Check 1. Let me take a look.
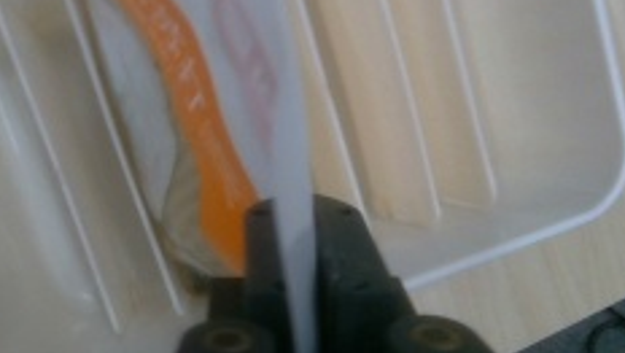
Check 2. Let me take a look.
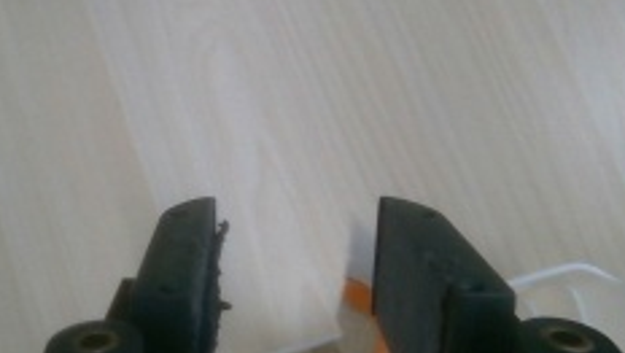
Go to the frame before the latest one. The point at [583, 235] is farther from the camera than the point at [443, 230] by 7.4 cm.
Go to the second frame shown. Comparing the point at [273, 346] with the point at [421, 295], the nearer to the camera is the point at [421, 295].
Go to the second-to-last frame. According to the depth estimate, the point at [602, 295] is 33.6 cm from the camera.
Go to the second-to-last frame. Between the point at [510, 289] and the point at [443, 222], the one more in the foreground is the point at [443, 222].
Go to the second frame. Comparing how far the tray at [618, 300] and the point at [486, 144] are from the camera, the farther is the point at [486, 144].
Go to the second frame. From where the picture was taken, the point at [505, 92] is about 39.9 cm away.
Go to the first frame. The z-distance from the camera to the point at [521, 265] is 32.2 cm.
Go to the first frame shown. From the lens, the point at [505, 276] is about 31.9 cm away.
